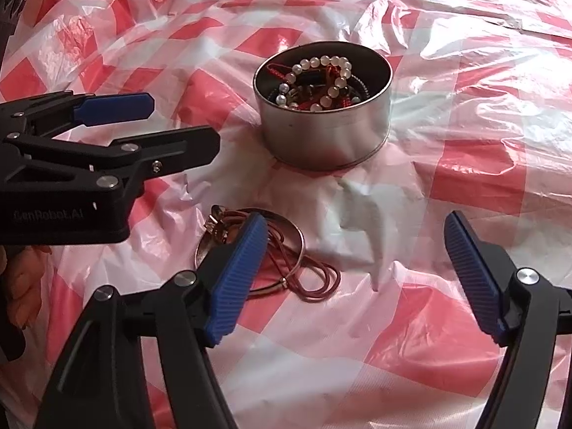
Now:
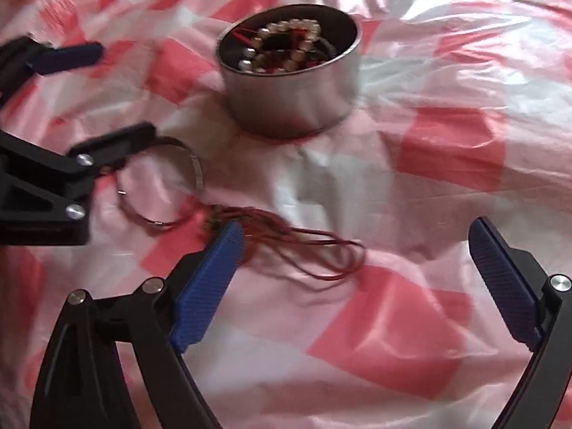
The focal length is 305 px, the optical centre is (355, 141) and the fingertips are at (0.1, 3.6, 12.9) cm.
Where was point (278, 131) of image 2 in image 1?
[318, 164]
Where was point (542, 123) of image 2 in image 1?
[555, 150]
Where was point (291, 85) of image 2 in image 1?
[330, 121]
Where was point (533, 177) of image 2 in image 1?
[550, 199]
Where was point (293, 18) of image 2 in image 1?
[324, 54]
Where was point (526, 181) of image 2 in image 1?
[544, 203]
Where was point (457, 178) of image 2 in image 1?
[485, 203]
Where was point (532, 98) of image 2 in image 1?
[545, 127]
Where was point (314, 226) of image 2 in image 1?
[358, 251]
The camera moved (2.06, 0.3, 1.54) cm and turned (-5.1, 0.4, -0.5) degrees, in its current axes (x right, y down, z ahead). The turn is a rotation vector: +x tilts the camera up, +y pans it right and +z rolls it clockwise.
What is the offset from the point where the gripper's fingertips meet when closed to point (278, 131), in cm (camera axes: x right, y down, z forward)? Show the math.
In image 1: (318, 164)
Lens distortion: small
With the camera's turn undone = (318, 164) rotated by (5.1, -0.4, 0.5) degrees = (316, 136)
Shift in x = 316 − 278 = 38 px
Pixels from centre = 316 − 355 = -39 px
Depth = (focal length × move right − pixels from centre × move ahead) / shift = (305 × 2.06 − (-39) × 1.54) / 38 = (628.3 − (-60.06)) / 38 = 688.36 / 38 = 18.1 cm
Right of the camera = (x − centre x) × depth / focal length = (278 − 355) × 18.1 / 305 = -4.6 cm
Down from the camera = (y − centre y) × depth / focal length = (131 − 141) × 18.1 / 305 = -0.6 cm
Offset = (right, down, depth) − fingertips = (-4.6, -0.6, 18.1) − (0.1, 3.6, 12.9) = (-4.7, -4.2, 5.2) cm
Between the fingers? no
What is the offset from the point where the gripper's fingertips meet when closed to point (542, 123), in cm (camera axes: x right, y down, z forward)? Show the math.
In image 1: (555, 150)
Lens distortion: too large to triangulate
Estimated depth ≈ 15.9 cm
Right of the camera ≈ 11.3 cm
Down from the camera ≈ -1.1 cm
Offset = (right, down, depth) − fingertips = (11.3, -1.1, 15.9) − (0.1, 3.6, 12.9) = (11.2, -4.7, 3.0) cm
Between the fingers? no
